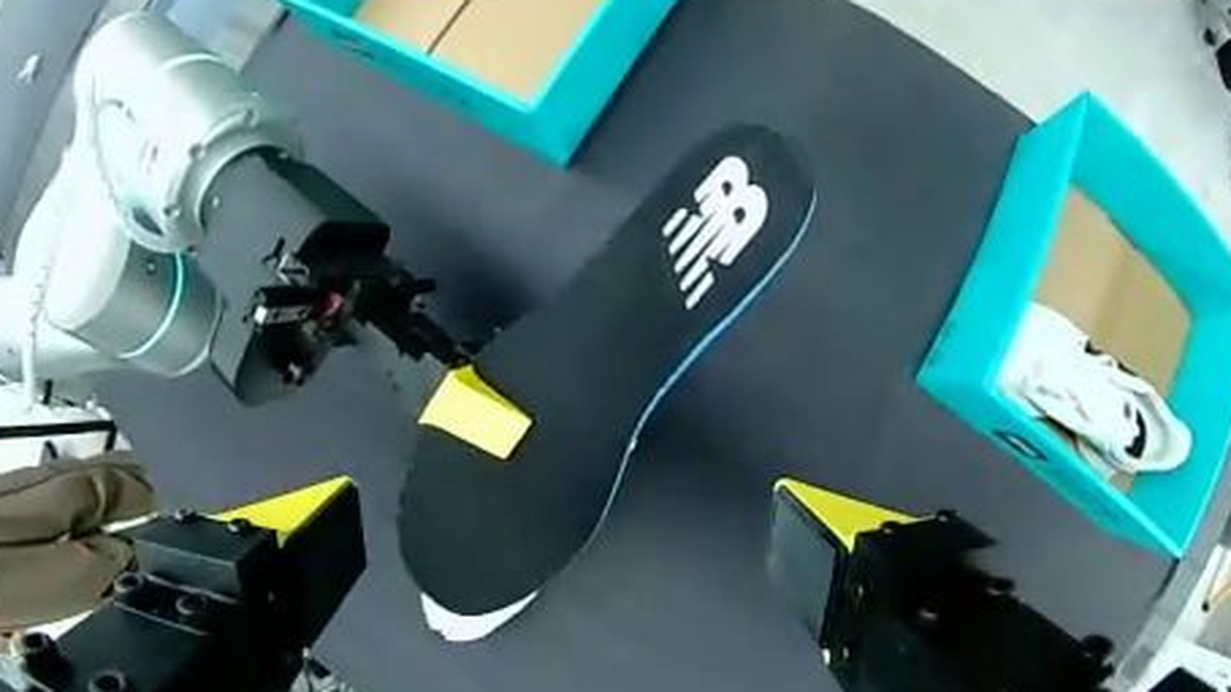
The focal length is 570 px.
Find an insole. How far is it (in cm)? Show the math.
Pixel: (492, 525)
Edge pixels: (530, 313), (656, 406)
Size in the image = sqrt((656 - 530)^2 + (406 - 313)^2) = 157 px
Physical size ≈ 6.3 cm
Depth = focal length * physical size / size in the image = 570 * 6.3 / 157 = 22.9 cm
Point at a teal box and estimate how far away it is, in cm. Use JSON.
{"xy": [1034, 196], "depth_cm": 37.6}
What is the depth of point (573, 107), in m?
0.481
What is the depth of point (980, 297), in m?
0.409
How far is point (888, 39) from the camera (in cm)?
50.0
